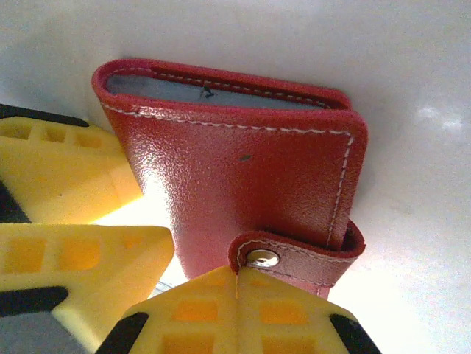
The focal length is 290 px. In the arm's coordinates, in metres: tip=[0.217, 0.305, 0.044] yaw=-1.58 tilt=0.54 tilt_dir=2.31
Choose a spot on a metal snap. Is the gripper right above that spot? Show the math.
Metal snap: at (263, 258)
Going straight down, the gripper lands at: (270, 208)
Gap right in the image ≈ 0.006 m, after correcting for the viewing angle (in raw pixels, the point is left of the landing spot)
Gap up in the image ≈ 0.008 m, after correcting for the viewing angle (in raw pixels, the point is below the landing spot)
Image right, in the arm's axes = (cos(yaw), sin(yaw)) = (cos(-1.58), sin(-1.58)) = (-0.009, -1.000)
Image up, in the arm's axes = (-sin(yaw), cos(yaw)) = (1.000, -0.009)
Move = gap right * image right + gap up * image up = 0.006 * (-0.009, -1.000) + 0.008 * (1.000, -0.009) = (0.008, -0.006) m
Goal = tip + move = (0.217, 0.305) + (0.008, -0.006) = (0.225, 0.299) m
Length of the move = sqrt(0.008^2 + (-0.006)^2) = 0.010 m
Lined up (within 0.02 m)? 0.010 < 0.02, so yes
